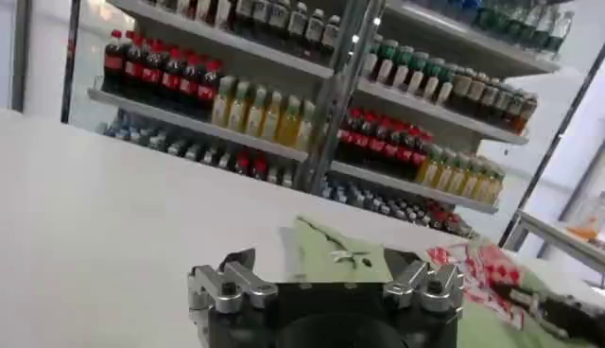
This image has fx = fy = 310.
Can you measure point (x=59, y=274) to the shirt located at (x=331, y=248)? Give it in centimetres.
Around 30.1 cm
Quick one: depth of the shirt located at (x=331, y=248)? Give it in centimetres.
Around 43.6 cm
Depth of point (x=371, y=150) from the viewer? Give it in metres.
Around 1.403 m
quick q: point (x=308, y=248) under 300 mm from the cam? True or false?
False
